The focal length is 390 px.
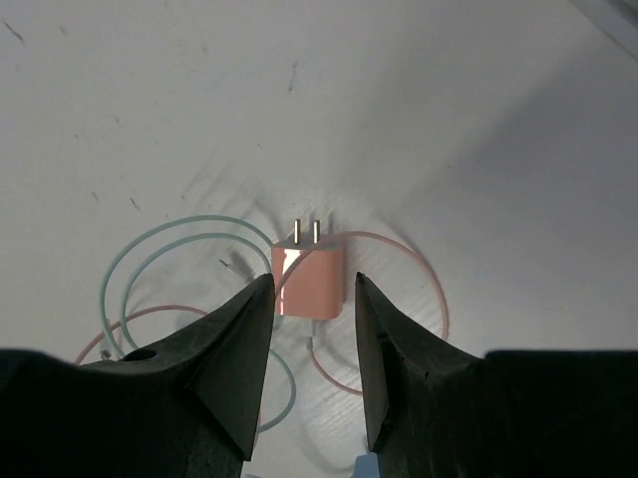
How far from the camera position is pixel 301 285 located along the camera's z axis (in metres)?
0.23

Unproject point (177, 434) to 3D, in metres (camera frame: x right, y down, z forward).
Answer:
(-0.023, 0.031, 0.061)

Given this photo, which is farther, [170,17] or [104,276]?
[104,276]

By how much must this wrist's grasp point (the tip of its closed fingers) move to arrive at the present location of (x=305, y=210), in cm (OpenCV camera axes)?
(-0.8, -3.5, 10.1)

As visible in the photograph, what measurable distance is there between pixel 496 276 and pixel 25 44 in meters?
0.37

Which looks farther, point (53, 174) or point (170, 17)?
point (53, 174)

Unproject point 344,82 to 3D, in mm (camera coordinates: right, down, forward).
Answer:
(10, -91, 229)

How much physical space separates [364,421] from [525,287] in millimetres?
137

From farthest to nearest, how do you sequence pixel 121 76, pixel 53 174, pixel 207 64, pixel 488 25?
pixel 53 174 > pixel 121 76 > pixel 207 64 > pixel 488 25

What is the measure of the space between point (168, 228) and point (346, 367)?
6.27 inches

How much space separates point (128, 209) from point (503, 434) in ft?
1.00

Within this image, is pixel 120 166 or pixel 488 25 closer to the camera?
pixel 488 25

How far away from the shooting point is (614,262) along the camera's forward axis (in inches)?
8.06

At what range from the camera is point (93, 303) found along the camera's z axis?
0.32 m

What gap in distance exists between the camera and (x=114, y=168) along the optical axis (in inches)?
11.29

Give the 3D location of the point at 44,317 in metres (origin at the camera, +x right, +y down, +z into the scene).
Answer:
(-0.245, 0.069, 0.335)

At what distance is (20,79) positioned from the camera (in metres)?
0.30

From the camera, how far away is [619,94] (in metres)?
0.19

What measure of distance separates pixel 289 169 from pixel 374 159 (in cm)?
5.4

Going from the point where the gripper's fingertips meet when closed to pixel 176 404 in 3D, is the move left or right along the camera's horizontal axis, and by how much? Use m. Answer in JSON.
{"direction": "left", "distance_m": 0.017}

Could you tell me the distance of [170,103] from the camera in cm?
26.4

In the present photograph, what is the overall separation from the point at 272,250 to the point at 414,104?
0.388 ft

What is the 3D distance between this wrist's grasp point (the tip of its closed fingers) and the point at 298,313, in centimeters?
9.4

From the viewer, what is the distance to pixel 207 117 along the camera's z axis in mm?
258

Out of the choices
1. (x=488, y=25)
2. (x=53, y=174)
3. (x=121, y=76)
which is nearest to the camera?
(x=488, y=25)

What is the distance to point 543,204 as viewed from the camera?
0.689 feet

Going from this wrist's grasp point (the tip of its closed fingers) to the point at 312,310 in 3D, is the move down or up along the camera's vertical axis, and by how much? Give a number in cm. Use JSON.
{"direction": "down", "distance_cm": 2.6}
